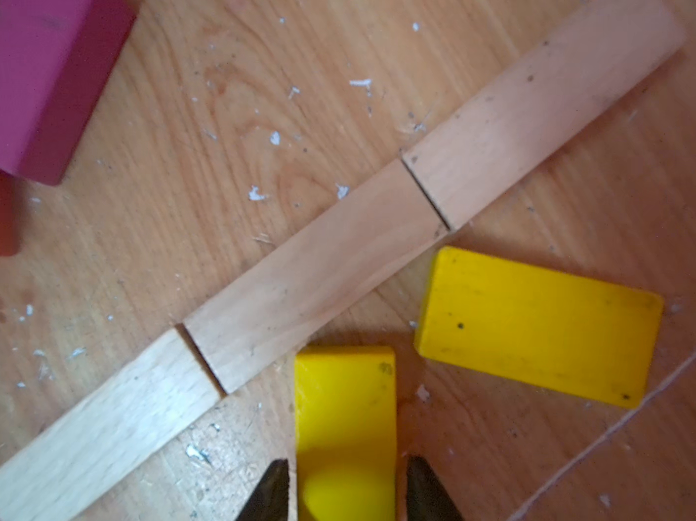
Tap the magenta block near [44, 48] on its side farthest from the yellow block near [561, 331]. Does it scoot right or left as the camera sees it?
right
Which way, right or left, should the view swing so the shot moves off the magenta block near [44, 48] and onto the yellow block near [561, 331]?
right
